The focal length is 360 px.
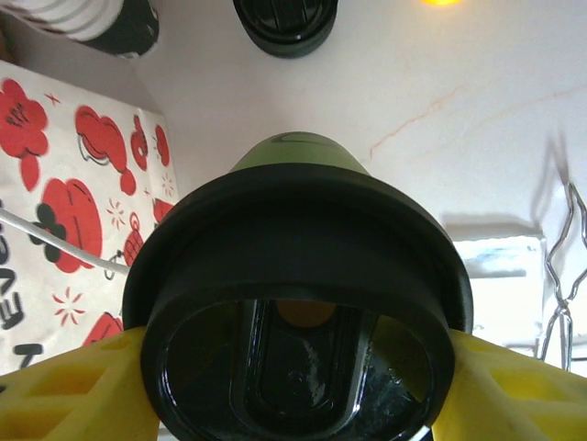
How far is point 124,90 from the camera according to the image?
1.249 feet

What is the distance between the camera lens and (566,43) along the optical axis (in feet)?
1.12

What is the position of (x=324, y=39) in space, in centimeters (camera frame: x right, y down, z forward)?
(3.0, -16.9, 33.7)

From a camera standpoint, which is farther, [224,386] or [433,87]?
[433,87]

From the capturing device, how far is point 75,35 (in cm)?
27.4

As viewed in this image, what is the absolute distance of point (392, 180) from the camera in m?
0.37

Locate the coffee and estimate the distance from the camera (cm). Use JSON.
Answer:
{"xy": [303, 276], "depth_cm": 6.3}

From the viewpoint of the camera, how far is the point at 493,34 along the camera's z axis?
0.35 metres

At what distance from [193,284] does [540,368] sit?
71 millimetres

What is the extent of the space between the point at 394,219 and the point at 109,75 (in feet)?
1.32

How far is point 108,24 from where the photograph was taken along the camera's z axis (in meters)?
0.28

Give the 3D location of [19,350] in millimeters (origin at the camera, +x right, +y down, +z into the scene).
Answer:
(-122, 58, 160)

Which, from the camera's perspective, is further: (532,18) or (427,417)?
(532,18)

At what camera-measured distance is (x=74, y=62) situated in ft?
1.25

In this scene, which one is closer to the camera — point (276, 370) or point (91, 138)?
point (276, 370)

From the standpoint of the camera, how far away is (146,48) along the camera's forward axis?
355mm

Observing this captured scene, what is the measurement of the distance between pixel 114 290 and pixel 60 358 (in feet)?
0.59

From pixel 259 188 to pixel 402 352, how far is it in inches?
1.82
